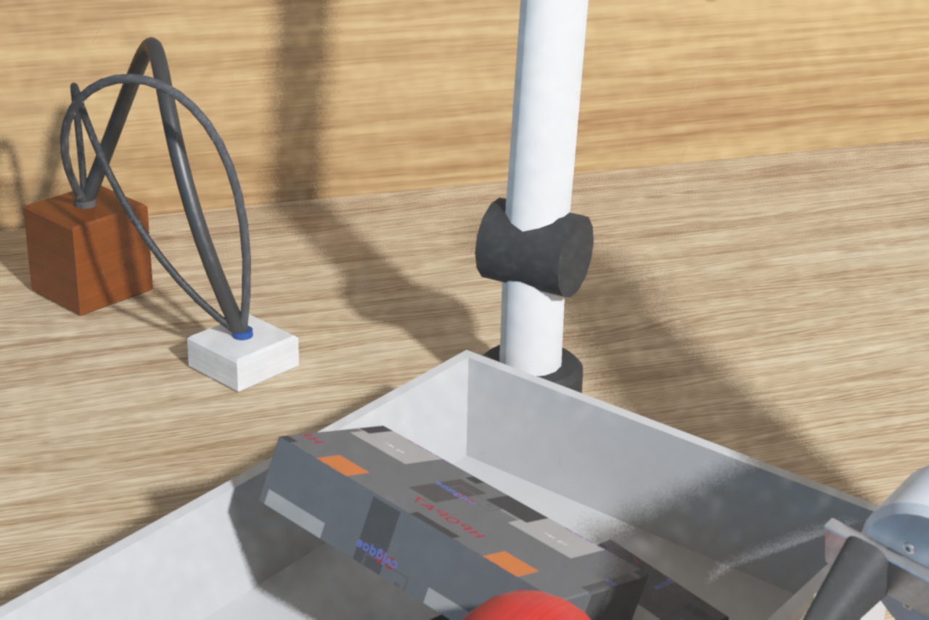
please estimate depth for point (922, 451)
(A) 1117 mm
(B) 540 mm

(A) 1117 mm

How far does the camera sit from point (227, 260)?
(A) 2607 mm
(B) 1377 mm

(B) 1377 mm

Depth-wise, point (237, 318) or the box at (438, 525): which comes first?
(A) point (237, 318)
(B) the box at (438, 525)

(B) the box at (438, 525)

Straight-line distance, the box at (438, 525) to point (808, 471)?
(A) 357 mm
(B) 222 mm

(A) 357 mm

